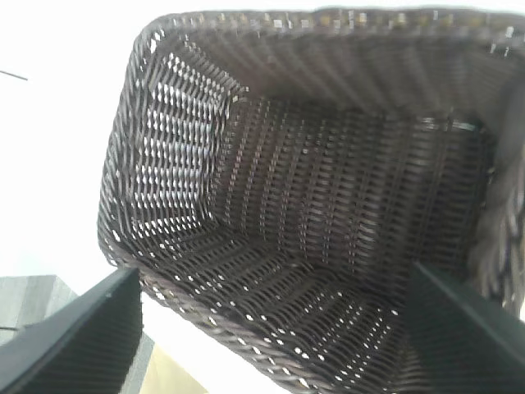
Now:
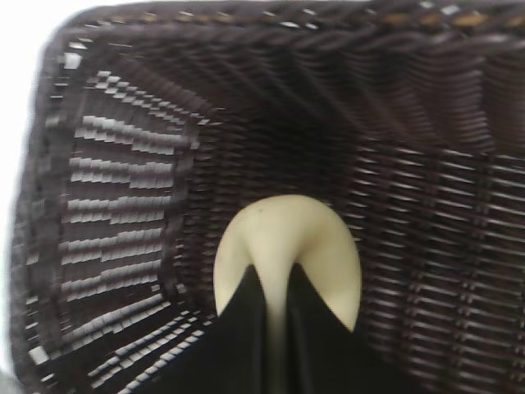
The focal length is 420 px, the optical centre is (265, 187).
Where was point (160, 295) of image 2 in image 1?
[195, 217]
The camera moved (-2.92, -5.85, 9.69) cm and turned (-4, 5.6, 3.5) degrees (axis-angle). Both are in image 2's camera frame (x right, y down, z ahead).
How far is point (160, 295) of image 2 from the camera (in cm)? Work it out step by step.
Match in image 1: (195, 217)
Lens distortion: small
Corrected for the turn = (195, 217) rotated by (4, -5.6, -3.5) degrees = (153, 194)
Disparity in y = 194 - 295 = -101 px
Pixels from centre = 194 - 187 = 7 px
Depth = (focal length · move down - pixels from centre · move ahead) / disparity = (420 · (-5.85) - 7 · 9.69) / (-101) = (-2457 - 67.83) / (-101) = -2524.83 / (-101) = 25.0 cm
